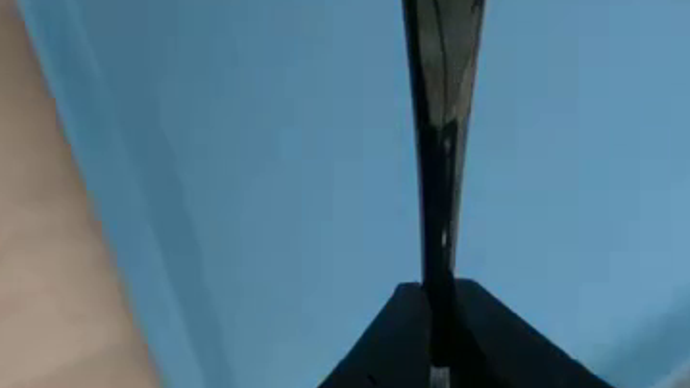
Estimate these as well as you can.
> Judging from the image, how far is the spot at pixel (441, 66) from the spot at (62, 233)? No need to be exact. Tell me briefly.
Best guess: 0.11m.
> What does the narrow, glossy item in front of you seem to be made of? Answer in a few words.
Shiny metal or hard plastic
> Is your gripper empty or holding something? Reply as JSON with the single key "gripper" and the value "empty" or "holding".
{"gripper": "holding"}
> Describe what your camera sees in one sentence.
A long, dark, shiny item extends up from between black gripper fingers, over a blue surface with a blurry beige area along the left side.
